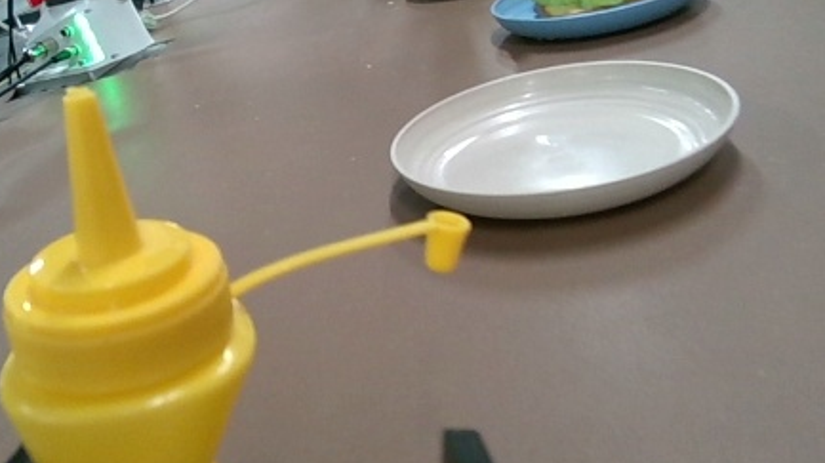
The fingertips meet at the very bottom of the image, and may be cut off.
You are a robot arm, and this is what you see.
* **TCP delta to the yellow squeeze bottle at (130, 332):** 1.7 cm left / 4.3 cm up / 4.8 cm back.
